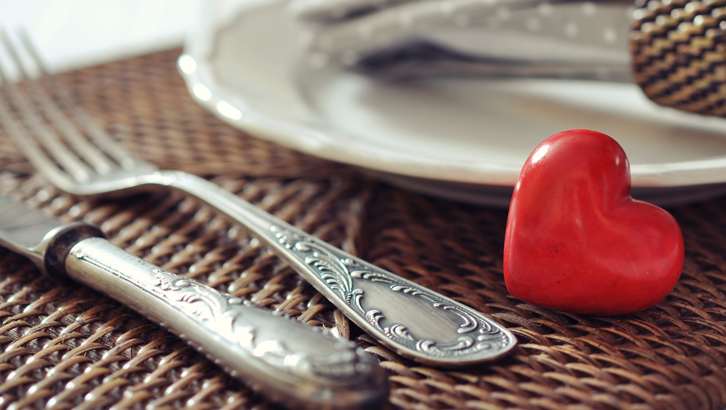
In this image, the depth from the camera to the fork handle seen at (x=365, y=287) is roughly 9.6 in.
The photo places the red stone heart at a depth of 9.0 in.
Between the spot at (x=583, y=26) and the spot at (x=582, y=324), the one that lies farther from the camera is the spot at (x=583, y=26).
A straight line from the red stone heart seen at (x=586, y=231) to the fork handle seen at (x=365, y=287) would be 2.7 in long.
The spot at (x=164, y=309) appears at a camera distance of 8.9 in.
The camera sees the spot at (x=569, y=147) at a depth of 9.0 in.
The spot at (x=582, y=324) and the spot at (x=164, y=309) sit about 4.9 in from each other.
